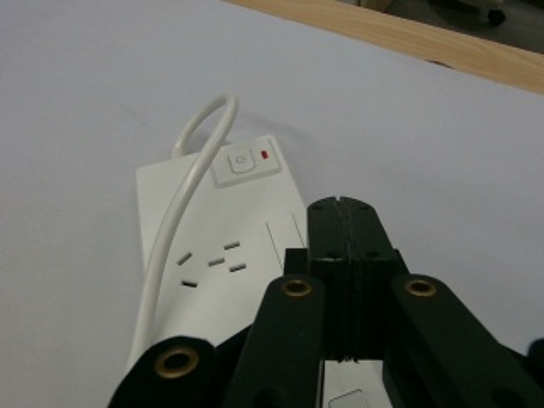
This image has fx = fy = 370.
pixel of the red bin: No red bin visible
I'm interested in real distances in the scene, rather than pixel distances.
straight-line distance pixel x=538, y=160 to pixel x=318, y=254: 22.6 cm
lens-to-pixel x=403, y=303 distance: 6.5 cm
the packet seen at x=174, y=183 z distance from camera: Packet not found
